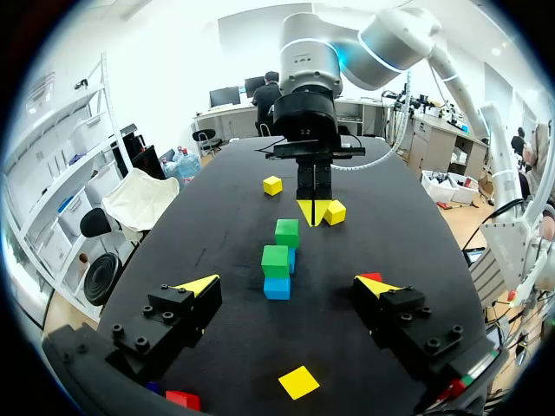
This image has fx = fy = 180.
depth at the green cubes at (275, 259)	0.7 feet.
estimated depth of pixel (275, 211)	1.2 feet.
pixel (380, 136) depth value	8.2 feet.
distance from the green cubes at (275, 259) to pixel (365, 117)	9.7 feet.
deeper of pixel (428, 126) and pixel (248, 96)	Pixel (248, 96).
